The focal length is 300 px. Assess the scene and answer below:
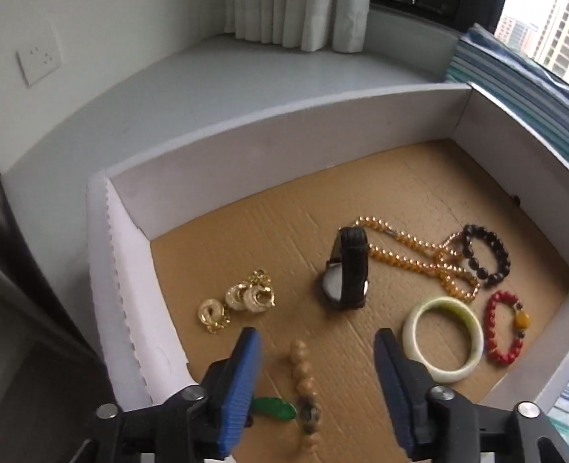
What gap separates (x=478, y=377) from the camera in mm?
200

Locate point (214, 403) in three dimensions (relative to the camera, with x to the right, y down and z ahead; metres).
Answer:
(-0.020, 0.046, 0.071)

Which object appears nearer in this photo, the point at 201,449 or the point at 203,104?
the point at 201,449

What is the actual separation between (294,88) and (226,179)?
0.965ft

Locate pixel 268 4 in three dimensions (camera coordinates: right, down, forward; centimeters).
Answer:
(-5.2, -52.8, 55.3)

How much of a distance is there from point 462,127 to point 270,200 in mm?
310

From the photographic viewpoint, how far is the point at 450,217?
0.307 metres

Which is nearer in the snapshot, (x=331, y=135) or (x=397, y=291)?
(x=397, y=291)

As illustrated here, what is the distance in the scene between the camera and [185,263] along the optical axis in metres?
0.276

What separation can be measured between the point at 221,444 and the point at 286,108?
261 mm

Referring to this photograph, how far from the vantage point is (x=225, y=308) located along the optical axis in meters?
0.248

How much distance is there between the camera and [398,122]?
1.103ft

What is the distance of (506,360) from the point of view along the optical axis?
200 millimetres

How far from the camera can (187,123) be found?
1.398 feet

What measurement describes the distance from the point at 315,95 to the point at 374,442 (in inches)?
19.20

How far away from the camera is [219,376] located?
84mm

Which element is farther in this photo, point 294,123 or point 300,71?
point 300,71

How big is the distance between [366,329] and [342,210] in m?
0.129

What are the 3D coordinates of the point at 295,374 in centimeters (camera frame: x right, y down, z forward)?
(0.7, 11.0, 21.3)

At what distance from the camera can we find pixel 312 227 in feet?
0.976

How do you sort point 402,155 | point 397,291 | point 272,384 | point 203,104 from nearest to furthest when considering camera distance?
point 272,384 → point 397,291 → point 402,155 → point 203,104

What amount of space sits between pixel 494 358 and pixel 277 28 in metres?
0.736

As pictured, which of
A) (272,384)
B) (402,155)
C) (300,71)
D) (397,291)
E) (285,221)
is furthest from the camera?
(300,71)
